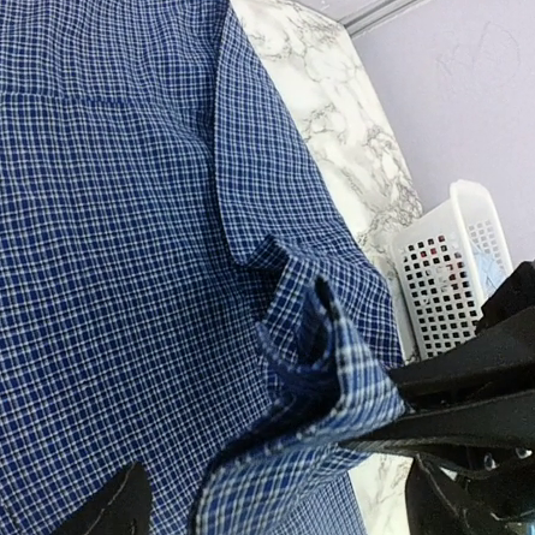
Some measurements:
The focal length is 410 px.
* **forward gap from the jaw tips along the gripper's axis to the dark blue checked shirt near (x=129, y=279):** 0.132 metres
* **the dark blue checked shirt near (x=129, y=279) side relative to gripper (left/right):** left
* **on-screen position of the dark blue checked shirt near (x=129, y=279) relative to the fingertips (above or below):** above
